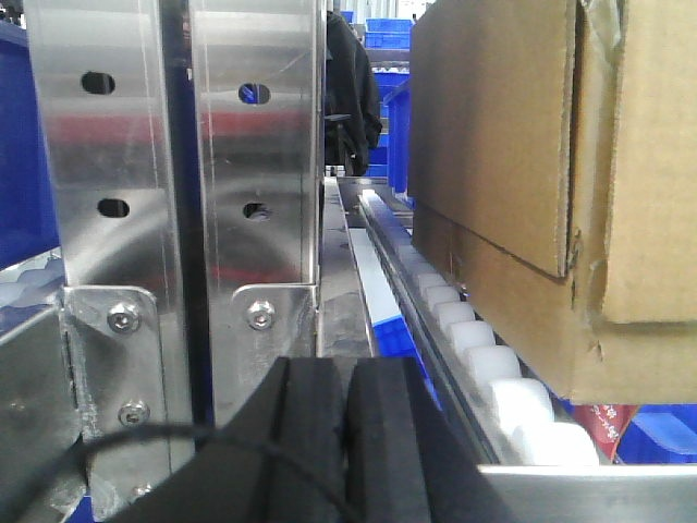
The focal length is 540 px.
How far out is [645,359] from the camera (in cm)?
22.6

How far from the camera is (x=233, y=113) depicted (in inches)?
8.39

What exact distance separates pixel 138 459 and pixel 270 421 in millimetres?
207

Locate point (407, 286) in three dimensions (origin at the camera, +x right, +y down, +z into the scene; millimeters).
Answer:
(60, 39, 437)

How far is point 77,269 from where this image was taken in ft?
0.765

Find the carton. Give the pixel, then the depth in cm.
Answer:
[545,184], 23.0 cm

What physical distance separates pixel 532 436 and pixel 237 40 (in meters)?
0.202

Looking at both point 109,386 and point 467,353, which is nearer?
point 109,386

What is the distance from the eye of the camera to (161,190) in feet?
0.723

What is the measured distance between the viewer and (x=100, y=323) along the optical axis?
238 mm

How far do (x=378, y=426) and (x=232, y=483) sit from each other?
0.025 metres

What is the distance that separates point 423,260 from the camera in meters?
0.477

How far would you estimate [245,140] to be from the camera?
0.217 metres

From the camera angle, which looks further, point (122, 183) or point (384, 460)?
point (122, 183)

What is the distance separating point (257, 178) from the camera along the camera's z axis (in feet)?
0.732

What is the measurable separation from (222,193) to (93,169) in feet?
0.170

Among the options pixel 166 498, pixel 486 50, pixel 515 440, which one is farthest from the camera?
pixel 486 50

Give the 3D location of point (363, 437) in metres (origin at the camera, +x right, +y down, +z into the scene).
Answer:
(0.004, 0.030, 0.080)
